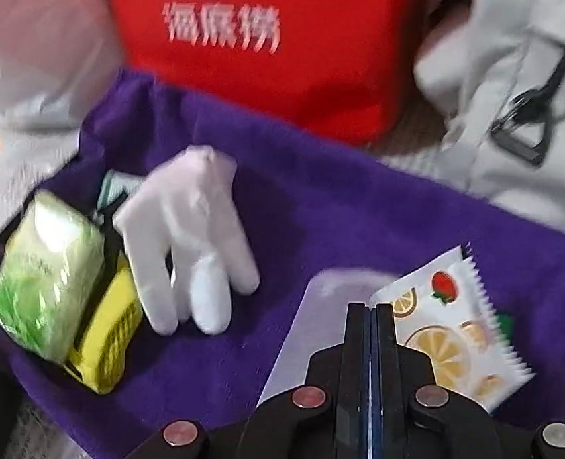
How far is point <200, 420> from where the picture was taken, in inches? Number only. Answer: 7.1
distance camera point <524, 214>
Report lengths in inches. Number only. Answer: 7.7
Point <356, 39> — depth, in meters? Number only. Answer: 0.212
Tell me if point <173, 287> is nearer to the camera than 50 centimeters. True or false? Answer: true
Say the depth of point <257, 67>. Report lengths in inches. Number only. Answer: 10.0
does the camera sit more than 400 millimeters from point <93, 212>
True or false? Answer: false
